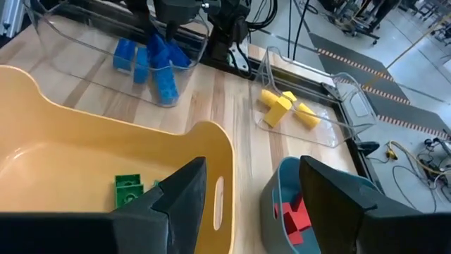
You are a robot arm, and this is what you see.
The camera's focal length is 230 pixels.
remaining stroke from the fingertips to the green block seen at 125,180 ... 17cm
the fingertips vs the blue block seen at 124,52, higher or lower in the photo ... Lower
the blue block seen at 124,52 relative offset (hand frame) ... Left 22cm, up 4cm and forward 38cm
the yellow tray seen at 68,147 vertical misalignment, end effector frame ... Down 8cm
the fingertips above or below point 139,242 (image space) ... Above
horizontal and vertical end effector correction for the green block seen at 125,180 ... Left 15cm and down 12cm
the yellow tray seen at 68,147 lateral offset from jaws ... Left 23cm
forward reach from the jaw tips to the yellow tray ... 19cm
